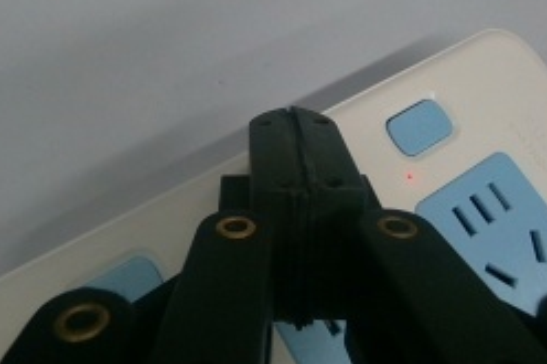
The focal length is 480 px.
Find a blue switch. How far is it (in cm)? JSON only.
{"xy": [422, 124], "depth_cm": 12.4}
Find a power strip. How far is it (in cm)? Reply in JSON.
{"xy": [479, 148], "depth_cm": 12.4}
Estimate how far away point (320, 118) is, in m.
0.113
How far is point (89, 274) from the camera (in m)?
0.098
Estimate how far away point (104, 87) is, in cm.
14.8
